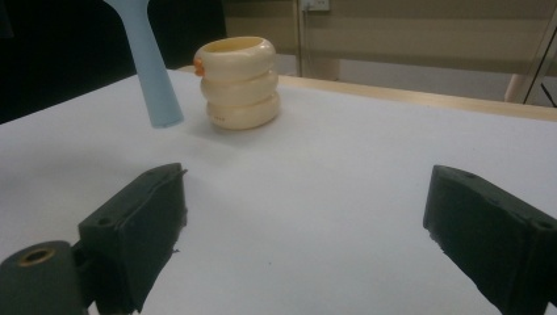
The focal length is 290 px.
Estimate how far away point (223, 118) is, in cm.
36.5
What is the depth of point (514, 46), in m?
1.30
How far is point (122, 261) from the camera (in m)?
0.06
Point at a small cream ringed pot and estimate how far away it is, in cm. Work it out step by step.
Pixel: (238, 82)
Endpoints: (201, 86), (277, 79)
Span in the image = √((277 - 201)² + (86 - 79)²) = 76 px
Actual span ≈ 9.6 cm
Depth = focal length · actual span / span in the image = 290 · 9.6 / 76 = 36.6 cm
